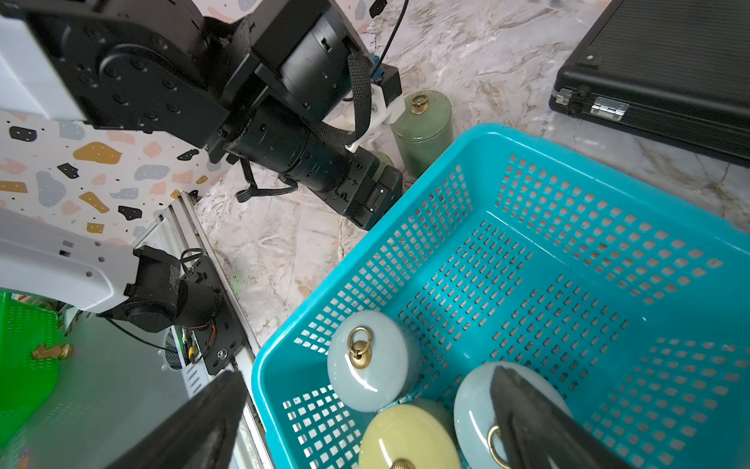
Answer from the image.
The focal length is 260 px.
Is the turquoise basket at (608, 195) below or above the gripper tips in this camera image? above
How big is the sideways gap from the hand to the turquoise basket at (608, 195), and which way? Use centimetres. right: 19.7 centimetres
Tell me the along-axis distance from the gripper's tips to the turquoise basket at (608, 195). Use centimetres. 14.7 centimetres
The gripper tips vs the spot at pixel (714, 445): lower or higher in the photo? higher
